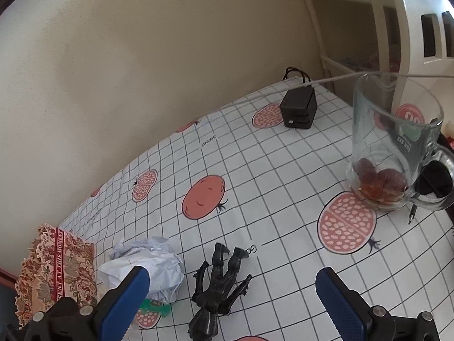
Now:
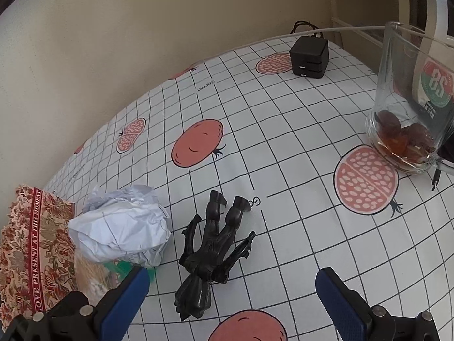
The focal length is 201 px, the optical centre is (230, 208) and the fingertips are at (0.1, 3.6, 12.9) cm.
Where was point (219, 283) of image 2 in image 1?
[224, 315]
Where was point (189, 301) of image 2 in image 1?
[200, 329]
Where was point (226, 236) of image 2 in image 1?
[229, 279]
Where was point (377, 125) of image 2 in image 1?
[355, 174]
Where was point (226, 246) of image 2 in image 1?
[229, 286]
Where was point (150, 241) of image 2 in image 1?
[168, 283]
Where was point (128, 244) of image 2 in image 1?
[150, 285]
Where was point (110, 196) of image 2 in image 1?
[132, 245]
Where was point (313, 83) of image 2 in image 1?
[302, 135]
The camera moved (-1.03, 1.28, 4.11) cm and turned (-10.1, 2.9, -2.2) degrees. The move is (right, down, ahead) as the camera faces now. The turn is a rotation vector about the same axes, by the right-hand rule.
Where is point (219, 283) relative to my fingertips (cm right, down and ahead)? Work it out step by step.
Match in image 1: (224, 315)
Lens distortion: too large to triangulate
Estimated depth ≈ 14.4 cm
Right of the camera ≈ -0.8 cm
Down from the camera ≈ 5.6 cm
From the fingertips = (right, down, depth) − fingertips = (-0.8, 5.6, 14.4) − (0.1, 3.6, 12.9) = (-0.9, 2.0, 1.5) cm
Is that point where the fingertips would close? no
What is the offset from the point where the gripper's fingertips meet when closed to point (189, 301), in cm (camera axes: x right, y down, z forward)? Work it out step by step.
Match in image 1: (200, 329)
Lens distortion: too large to triangulate
Estimated depth ≈ 13.8 cm
Right of the camera ≈ -3.1 cm
Down from the camera ≈ 7.0 cm
From the fingertips = (right, down, depth) − fingertips = (-3.1, 7.0, 13.8) − (0.1, 3.6, 12.9) = (-3.2, 3.4, 0.9) cm
Is that point where the fingertips would close? no
